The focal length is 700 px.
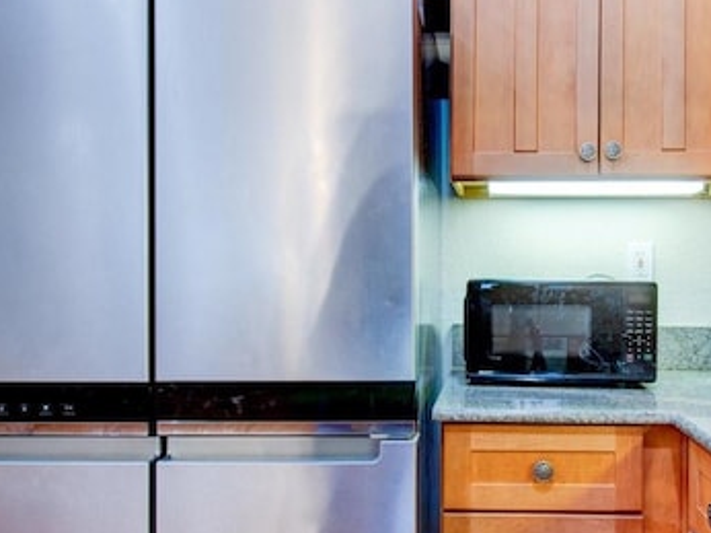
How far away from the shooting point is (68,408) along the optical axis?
1292 mm

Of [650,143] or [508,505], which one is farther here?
[650,143]

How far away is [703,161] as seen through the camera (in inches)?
57.9

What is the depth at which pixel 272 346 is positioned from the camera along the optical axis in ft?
4.07

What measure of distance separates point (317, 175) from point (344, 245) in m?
0.13

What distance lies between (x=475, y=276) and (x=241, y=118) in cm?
83

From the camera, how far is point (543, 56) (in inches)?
60.0

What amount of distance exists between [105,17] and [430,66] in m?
0.78

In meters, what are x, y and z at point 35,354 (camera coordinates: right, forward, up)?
(-0.55, 1.31, -0.16)

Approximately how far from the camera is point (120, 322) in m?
1.28

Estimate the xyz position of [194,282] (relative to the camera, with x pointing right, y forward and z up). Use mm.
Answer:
(-272, 1263, -31)

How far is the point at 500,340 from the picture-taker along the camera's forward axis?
1530 mm

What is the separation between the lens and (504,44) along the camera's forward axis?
1.54m

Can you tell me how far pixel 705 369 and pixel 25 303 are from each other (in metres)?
1.55

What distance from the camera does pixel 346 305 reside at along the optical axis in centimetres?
122

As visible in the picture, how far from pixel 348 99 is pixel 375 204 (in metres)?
0.19

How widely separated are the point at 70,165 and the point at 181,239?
0.23m

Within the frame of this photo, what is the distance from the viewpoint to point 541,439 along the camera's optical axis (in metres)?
1.26

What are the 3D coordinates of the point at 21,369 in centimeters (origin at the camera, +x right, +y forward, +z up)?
(-57, 131, -18)

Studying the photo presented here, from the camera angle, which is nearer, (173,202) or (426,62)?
(173,202)
